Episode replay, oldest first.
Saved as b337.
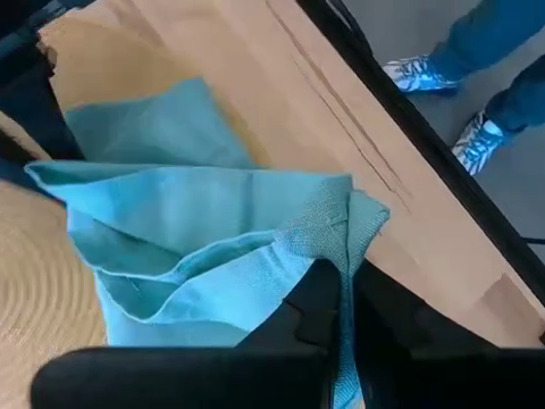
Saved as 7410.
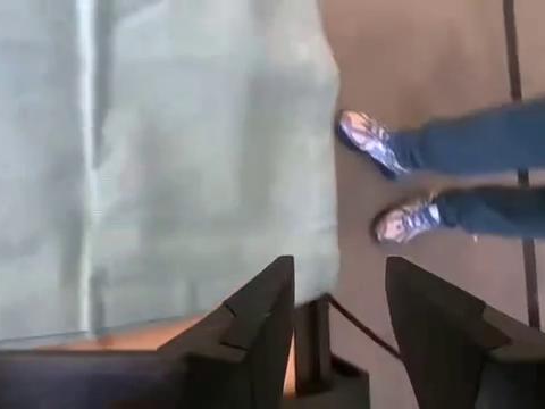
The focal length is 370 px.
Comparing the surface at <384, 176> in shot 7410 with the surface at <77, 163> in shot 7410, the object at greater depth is the surface at <384, 176> in shot 7410.
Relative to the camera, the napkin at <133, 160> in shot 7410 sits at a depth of 6 inches.
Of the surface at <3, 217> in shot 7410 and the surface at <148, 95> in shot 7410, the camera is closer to the surface at <3, 217> in shot 7410.
